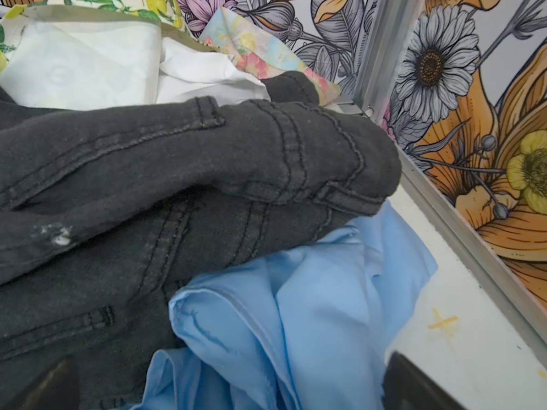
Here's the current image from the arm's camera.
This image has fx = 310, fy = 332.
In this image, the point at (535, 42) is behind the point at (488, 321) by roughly 53 mm.
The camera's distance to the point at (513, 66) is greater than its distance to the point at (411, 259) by 72 mm.
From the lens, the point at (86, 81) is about 210 mm away.
